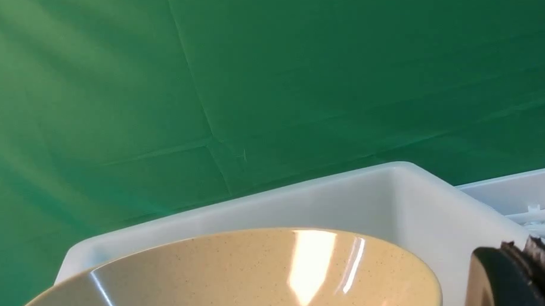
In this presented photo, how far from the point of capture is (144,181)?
0.648 meters

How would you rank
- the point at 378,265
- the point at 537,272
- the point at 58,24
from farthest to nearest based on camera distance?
the point at 58,24
the point at 378,265
the point at 537,272

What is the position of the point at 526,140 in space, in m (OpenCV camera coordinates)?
(0.330, -0.017, 0.681)

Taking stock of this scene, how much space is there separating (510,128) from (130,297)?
0.525 m

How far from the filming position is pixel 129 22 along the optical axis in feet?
1.998

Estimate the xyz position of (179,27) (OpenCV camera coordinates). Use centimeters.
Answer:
(-10.4, -14.1, 61.4)

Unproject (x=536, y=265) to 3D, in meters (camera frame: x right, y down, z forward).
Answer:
(0.051, 0.022, 0.102)

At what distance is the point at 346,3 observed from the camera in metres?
0.624

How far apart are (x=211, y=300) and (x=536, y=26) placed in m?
0.531

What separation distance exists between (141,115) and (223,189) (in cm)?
13.0

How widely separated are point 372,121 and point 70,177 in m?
0.361

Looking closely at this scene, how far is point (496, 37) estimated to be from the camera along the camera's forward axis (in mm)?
648

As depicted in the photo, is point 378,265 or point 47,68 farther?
point 47,68

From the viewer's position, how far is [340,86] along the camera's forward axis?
0.644 metres

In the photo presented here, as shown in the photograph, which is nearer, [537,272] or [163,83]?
[537,272]

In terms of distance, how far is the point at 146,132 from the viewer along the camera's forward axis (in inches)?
25.03

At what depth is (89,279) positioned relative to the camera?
0.346 meters

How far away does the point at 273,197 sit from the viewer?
61.6 cm

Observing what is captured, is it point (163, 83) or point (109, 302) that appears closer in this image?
point (109, 302)

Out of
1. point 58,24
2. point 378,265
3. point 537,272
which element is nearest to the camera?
point 537,272

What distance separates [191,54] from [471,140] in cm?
36.3

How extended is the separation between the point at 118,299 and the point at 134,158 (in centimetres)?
31.0

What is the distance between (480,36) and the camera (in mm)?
646
